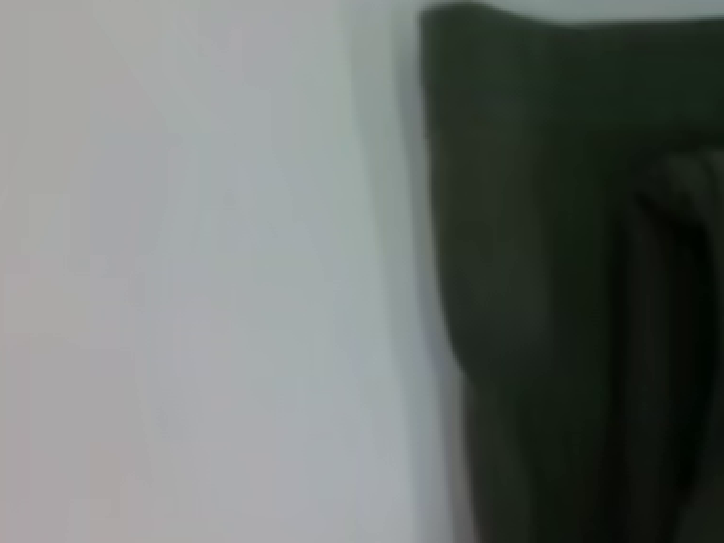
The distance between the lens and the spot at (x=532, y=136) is 20.3 cm.
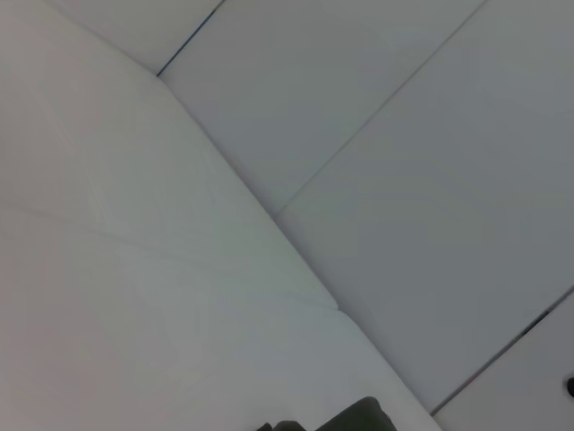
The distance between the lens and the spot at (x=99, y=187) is 60.3 cm.
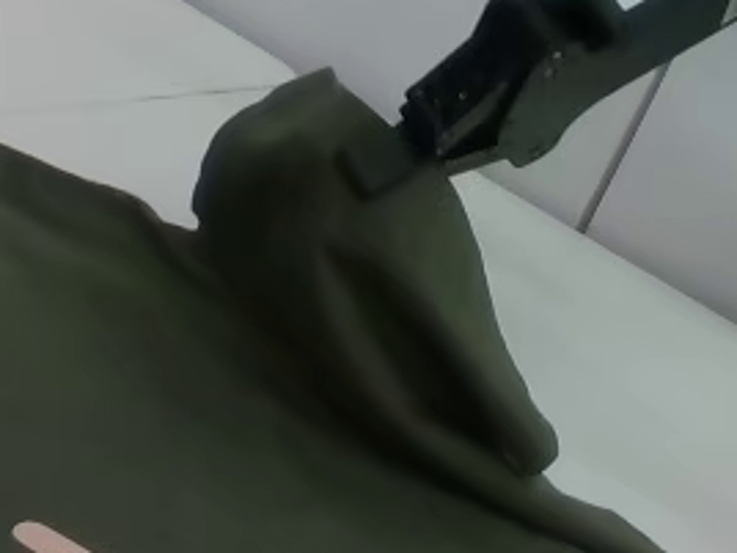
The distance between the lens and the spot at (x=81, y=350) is 55.5 cm.
